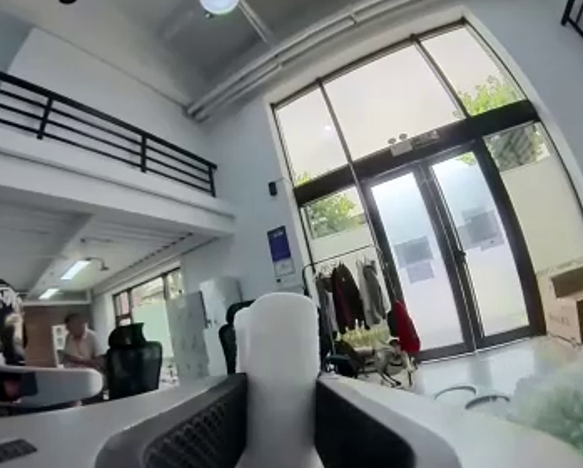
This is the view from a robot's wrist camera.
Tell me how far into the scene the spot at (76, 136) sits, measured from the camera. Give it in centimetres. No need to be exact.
218
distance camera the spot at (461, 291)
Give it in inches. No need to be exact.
103
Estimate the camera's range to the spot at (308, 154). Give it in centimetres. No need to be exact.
373
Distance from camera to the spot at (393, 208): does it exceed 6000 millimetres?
No.
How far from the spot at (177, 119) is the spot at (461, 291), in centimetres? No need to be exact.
477
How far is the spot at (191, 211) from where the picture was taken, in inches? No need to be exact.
122
